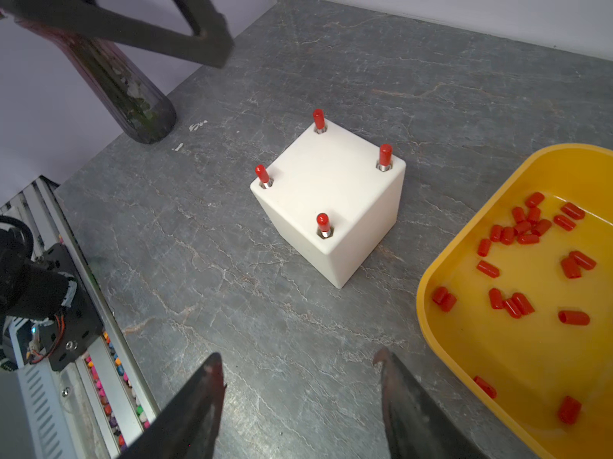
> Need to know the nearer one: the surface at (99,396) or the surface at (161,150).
Should be the surface at (99,396).
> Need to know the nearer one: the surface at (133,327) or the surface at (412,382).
Should be the surface at (412,382).
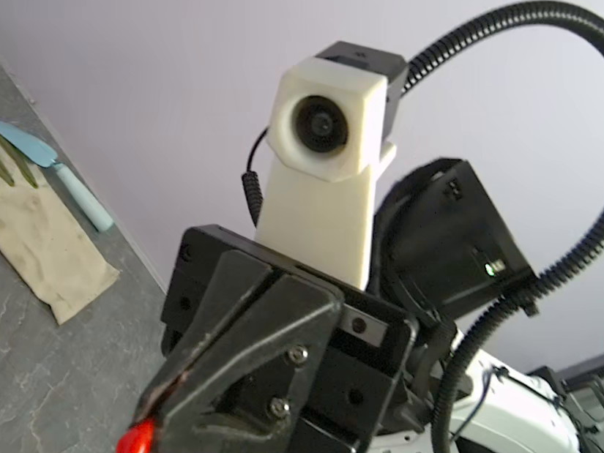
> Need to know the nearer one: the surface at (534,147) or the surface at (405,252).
Should be the surface at (405,252).
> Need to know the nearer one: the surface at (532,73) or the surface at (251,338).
Should be the surface at (251,338).
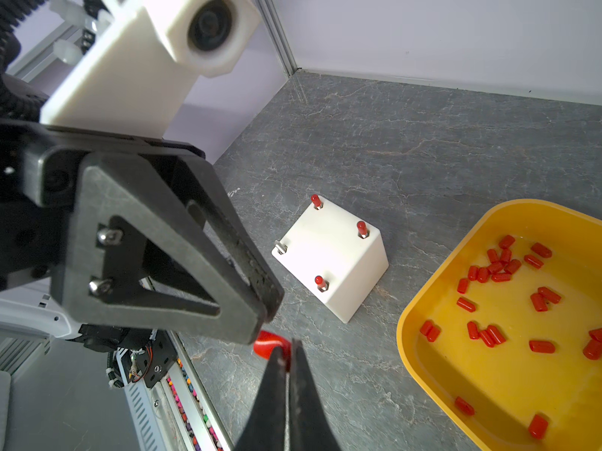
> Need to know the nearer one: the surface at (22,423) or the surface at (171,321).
Should be the surface at (171,321).
